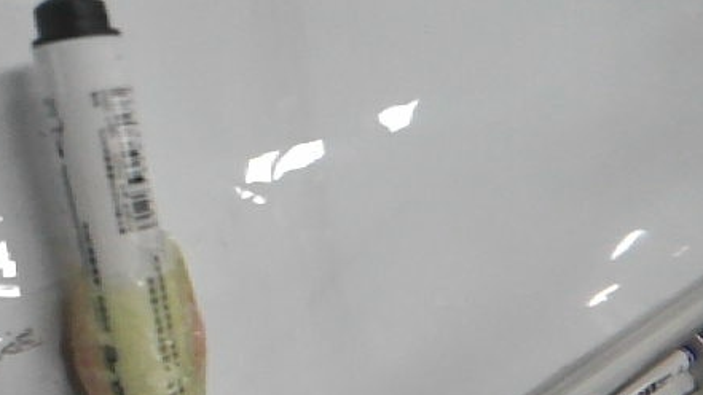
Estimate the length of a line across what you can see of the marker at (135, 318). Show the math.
Real span ≈ 2.5 cm
Opposite edges: (70, 330), (194, 308)
Span in the image = sqrt((194 - 70)^2 + (330 - 308)^2) = 126 px
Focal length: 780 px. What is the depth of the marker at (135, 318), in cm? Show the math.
Depth = focal length * real span / span in the image = 780 * 2.5 / 126 = 15.5 cm
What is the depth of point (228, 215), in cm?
18.2
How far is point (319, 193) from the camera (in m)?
0.196
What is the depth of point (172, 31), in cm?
16.9
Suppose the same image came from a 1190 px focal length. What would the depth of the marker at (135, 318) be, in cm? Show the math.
Depth = focal length * real span / span in the image = 1190 * 2.5 / 126 = 23.6 cm
